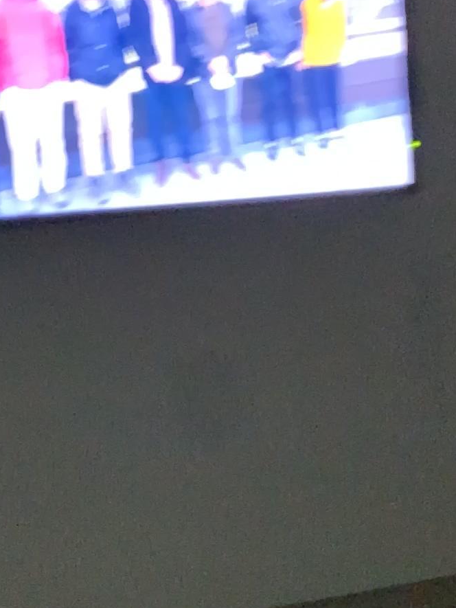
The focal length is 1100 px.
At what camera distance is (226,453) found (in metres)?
2.33

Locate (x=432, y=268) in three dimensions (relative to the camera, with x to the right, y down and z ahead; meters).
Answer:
(0.45, -0.08, 2.43)

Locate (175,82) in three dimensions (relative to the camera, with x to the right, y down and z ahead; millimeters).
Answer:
(-104, -437, 2176)

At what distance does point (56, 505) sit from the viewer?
224cm

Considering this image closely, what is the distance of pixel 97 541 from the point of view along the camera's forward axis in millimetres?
2265

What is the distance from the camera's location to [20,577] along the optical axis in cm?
223

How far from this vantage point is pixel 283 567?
2.38m

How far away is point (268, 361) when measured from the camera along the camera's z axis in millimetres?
2338

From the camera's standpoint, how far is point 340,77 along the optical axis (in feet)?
7.43

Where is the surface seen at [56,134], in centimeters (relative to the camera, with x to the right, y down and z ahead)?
(-33, -33, 211)

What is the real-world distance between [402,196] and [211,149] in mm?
450

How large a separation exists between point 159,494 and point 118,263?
491mm

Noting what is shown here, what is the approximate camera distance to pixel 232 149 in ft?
7.35

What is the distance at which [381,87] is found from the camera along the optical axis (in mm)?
2290
